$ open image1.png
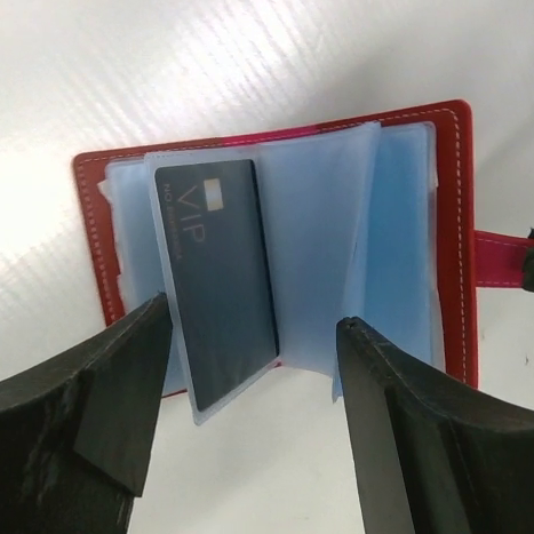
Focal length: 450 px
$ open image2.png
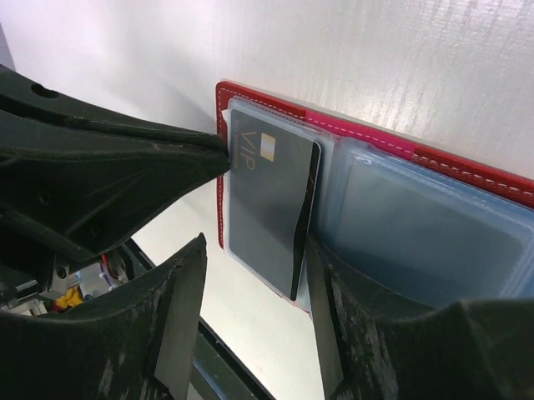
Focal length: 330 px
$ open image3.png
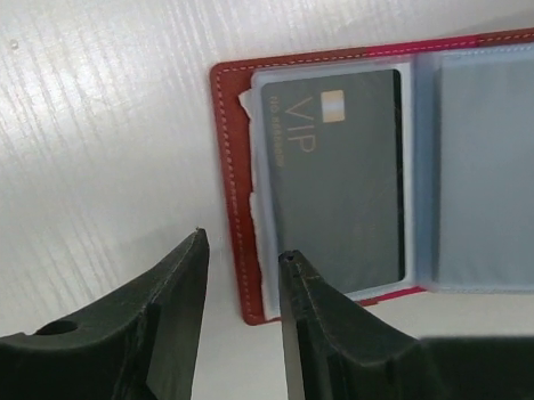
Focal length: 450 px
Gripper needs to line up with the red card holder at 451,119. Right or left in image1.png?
right
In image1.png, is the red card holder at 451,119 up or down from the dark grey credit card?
up
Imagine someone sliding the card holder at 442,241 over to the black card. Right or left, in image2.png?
left
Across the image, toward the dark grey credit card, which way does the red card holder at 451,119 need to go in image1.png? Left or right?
left
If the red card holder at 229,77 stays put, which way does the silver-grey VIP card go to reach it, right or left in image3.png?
left
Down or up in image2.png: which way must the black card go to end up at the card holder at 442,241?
down
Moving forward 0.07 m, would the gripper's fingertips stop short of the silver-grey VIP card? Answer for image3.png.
no
